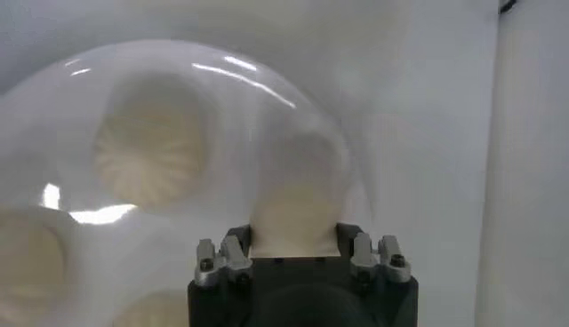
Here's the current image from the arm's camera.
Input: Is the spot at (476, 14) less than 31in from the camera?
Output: yes
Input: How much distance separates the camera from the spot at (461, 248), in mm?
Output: ~326mm
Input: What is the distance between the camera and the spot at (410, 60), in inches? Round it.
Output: ~13in
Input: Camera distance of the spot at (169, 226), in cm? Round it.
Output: ~26cm
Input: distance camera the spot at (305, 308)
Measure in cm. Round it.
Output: ~13cm
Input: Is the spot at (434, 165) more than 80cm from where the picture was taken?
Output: no
